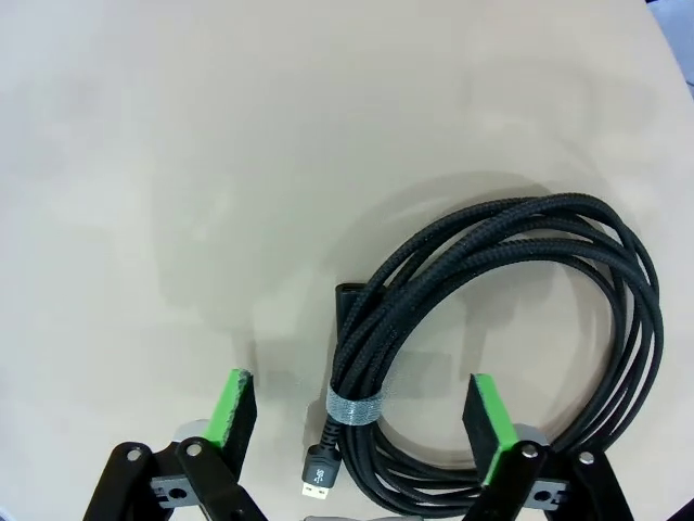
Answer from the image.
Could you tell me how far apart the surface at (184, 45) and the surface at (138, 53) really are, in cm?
1.9 cm

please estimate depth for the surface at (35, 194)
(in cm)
12.5 cm

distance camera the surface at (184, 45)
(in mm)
111 mm

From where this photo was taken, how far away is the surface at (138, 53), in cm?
11.1 cm

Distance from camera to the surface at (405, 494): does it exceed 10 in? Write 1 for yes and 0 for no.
0

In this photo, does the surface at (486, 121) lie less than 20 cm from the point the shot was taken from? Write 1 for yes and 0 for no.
1

